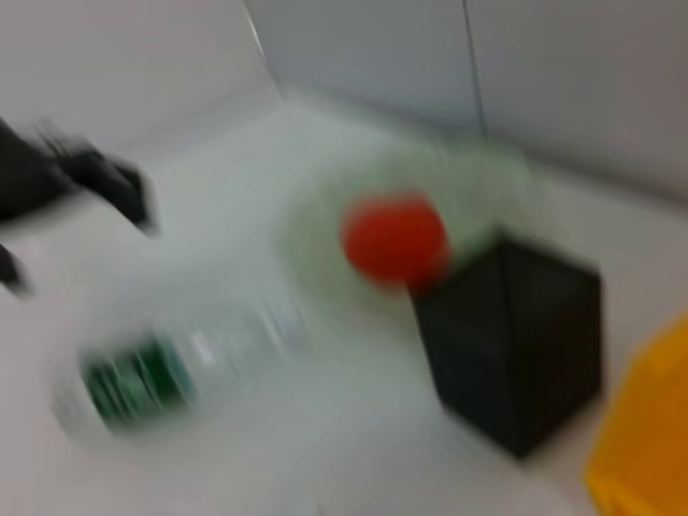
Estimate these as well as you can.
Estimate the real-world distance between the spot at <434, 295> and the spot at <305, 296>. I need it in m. 0.214 m.
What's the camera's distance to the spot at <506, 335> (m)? 0.316 m.
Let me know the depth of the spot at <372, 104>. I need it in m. 0.838 m.
